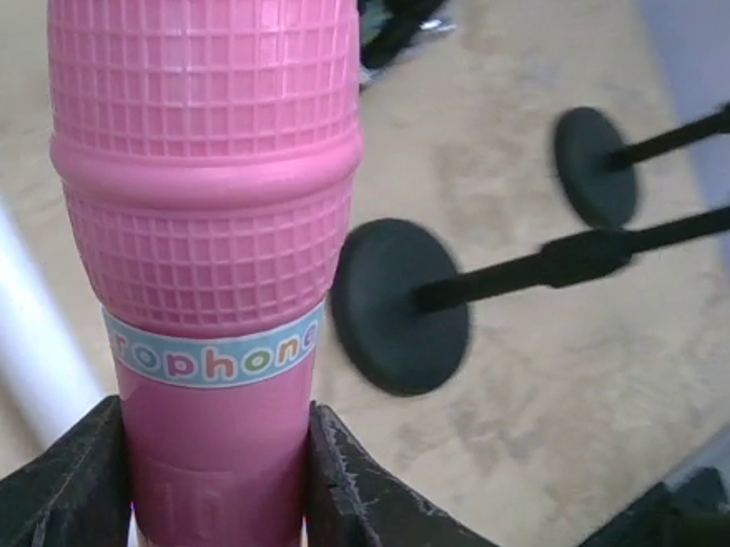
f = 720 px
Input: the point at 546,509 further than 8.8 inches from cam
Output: yes
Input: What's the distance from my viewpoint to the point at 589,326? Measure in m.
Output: about 0.590 meters
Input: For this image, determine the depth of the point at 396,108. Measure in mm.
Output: about 498 millimeters
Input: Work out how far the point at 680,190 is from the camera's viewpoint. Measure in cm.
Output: about 75.4 centimeters
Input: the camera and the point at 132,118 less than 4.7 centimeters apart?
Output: no
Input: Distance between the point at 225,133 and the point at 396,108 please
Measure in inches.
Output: about 16.6 inches
